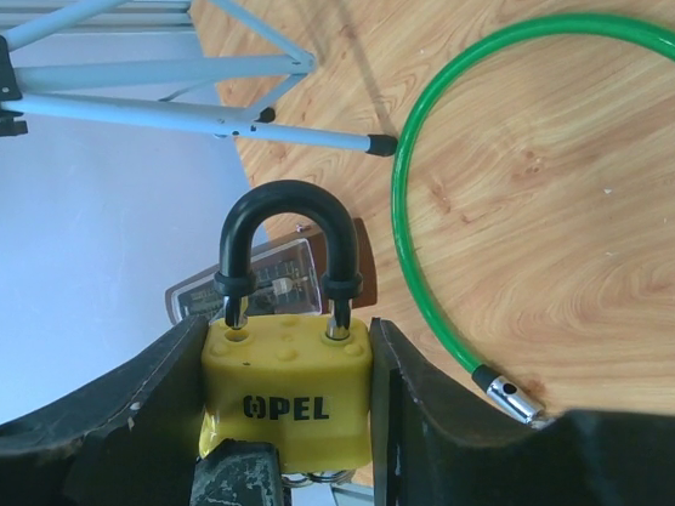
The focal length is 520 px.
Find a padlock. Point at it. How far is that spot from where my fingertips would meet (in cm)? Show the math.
Where the fingertips would meet: at (281, 332), depth ≈ 14.9 cm
Padlock: at (287, 362), depth ≈ 12.7 cm
Forward = object depth - fingertip depth = 12.7 - 14.9 = -2.2 cm
Right of the fingertips ≈ 0.2 cm
Down from the fingertips ≈ 0.5 cm
Straight-line distance = sqrt(forward^2 + right^2 + down^2) = sqrt((-2.2)^2 + 0.2^2 + 0.5^2) = 2.3 cm
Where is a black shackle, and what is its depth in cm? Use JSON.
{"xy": [276, 198], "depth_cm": 11.9}
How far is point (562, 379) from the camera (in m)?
0.380
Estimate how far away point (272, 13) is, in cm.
58.2
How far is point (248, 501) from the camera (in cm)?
13.1
